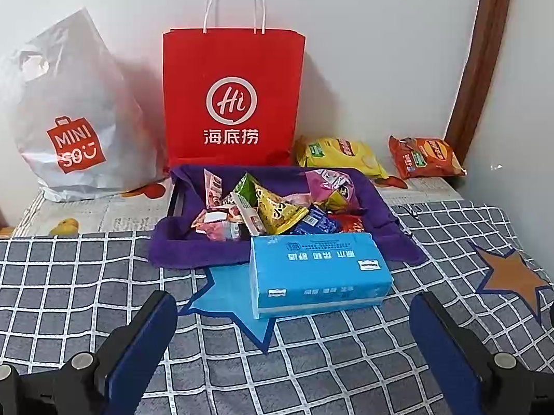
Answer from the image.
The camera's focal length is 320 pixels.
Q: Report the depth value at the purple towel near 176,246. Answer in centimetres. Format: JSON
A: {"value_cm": 37.8}
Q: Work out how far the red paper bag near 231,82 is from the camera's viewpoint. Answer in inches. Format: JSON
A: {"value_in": 18.9}
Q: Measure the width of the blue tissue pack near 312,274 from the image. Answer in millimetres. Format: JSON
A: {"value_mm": 92}
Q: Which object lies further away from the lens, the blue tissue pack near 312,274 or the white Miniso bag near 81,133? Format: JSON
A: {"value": "white Miniso bag"}
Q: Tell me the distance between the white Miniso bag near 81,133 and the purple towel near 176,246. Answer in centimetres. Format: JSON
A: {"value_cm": 25.4}
